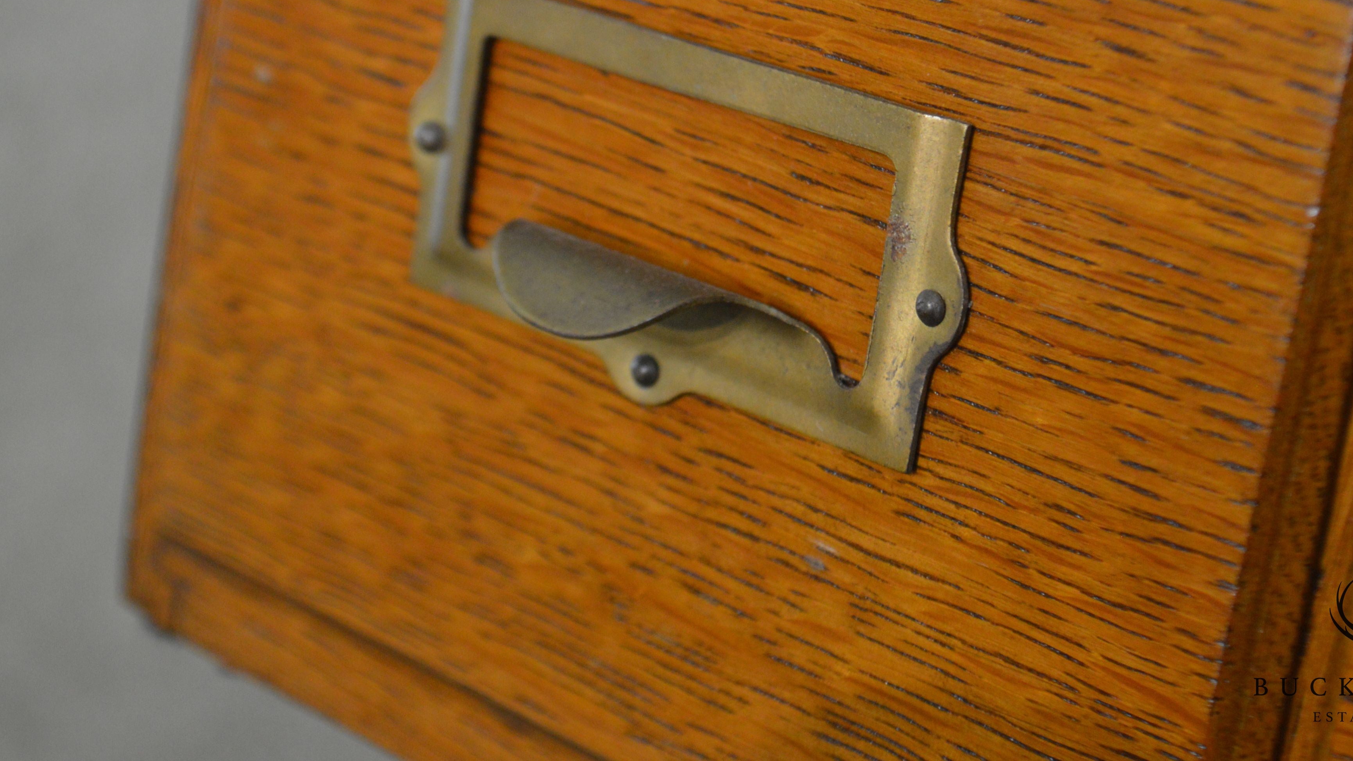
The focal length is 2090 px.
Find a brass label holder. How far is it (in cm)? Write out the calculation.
Location: (665, 302)
Opposite edges: (413, 101), (945, 349)
Span in pixels = sqrt((945 - 413)^2 + (349 - 101)^2) = 587 px
Physical span ≈ 7.2 cm
Distance = focal length * physical span / span in pixels = 2090 * 7.2 / 587 = 25.6 cm
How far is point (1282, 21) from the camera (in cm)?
22.4
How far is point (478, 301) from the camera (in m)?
0.278
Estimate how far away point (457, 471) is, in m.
0.281
